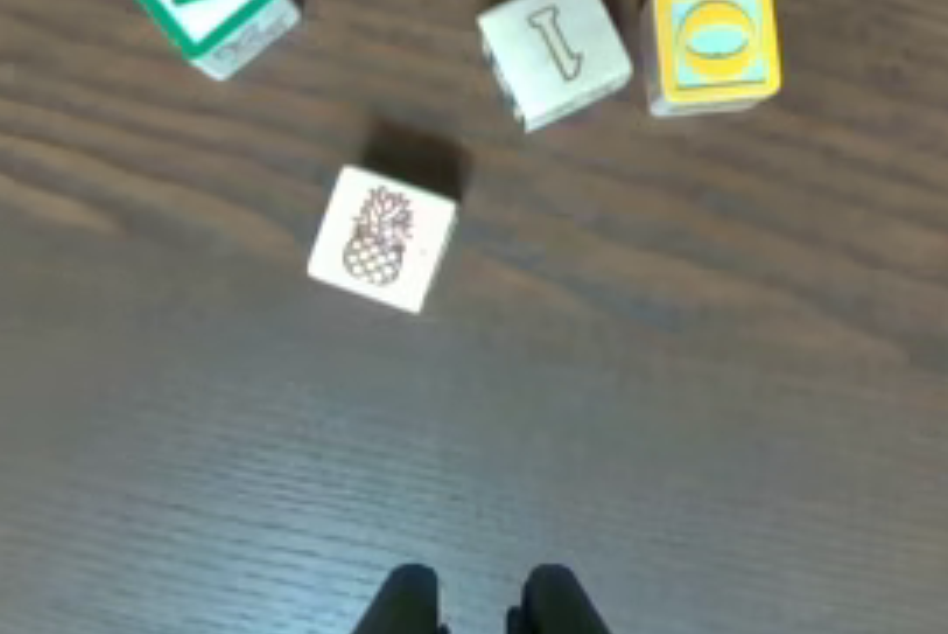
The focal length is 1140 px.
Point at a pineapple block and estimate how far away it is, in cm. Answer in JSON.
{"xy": [386, 222], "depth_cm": 28.5}
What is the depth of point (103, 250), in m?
0.32
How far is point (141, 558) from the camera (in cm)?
31.5
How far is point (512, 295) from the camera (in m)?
0.31
